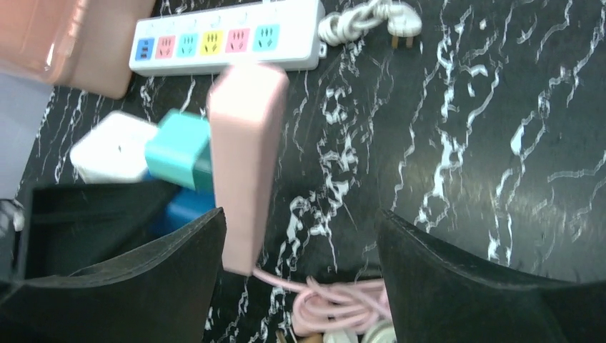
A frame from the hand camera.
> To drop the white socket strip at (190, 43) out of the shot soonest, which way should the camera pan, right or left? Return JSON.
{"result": "right"}
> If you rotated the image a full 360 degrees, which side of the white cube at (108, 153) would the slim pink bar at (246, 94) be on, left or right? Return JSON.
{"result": "right"}
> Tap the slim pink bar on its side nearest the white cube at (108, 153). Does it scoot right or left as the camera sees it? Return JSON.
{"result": "right"}
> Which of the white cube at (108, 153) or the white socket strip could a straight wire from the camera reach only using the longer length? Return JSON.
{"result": "the white socket strip"}
